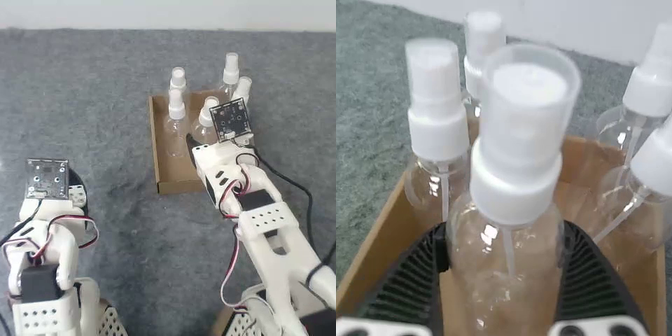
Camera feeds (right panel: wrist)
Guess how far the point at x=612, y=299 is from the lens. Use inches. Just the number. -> 3.3
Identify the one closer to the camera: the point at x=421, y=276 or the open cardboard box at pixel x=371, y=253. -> point at x=421, y=276
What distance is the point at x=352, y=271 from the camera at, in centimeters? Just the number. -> 18.1
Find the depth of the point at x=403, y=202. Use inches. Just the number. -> 8.8
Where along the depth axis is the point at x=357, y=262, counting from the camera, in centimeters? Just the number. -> 18.5
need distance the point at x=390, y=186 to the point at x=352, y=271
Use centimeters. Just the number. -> 10.7
